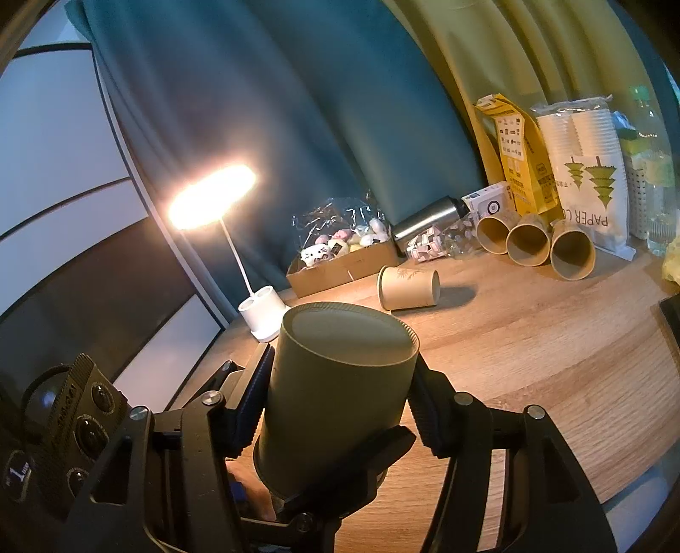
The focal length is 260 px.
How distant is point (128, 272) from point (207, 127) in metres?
0.387

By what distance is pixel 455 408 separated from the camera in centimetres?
7.1

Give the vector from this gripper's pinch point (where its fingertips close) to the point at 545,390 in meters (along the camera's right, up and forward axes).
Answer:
(0.198, -0.069, 0.042)

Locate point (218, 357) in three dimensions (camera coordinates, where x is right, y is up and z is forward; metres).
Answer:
(-0.275, -0.184, 0.550)

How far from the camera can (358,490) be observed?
0.214ft

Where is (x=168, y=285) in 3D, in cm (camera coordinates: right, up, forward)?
(-40.8, -1.5, 54.5)

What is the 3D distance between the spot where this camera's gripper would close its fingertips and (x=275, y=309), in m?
0.434

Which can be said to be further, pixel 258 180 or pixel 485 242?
pixel 258 180

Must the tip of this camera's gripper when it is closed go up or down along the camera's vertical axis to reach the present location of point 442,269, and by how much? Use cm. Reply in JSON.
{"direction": "up", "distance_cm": 5.4}

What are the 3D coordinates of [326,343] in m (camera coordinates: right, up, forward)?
(-0.003, -0.022, 0.089)

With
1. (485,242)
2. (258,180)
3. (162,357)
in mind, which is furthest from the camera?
(258,180)

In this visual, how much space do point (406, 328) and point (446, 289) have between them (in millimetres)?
328

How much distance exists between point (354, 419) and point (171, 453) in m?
0.066

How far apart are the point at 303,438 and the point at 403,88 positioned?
0.577 meters

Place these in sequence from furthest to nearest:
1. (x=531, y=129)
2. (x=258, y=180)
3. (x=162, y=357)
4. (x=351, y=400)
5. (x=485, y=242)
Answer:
(x=258, y=180), (x=162, y=357), (x=485, y=242), (x=531, y=129), (x=351, y=400)

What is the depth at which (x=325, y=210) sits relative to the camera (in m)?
0.595

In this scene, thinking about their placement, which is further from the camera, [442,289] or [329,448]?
[442,289]

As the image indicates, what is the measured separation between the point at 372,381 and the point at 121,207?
0.674 metres

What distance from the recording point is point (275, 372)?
8.8cm

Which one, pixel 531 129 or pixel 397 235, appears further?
pixel 397 235

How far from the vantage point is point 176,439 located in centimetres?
6.1

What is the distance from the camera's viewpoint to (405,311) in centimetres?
40.0

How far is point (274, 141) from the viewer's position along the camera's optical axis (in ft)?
1.759

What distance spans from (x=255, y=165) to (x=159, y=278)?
0.356m

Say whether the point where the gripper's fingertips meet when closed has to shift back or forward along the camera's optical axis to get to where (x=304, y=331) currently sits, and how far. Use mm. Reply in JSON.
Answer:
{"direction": "back", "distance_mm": 38}

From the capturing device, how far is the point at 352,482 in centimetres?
6.7

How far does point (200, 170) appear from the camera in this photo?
1.793 ft
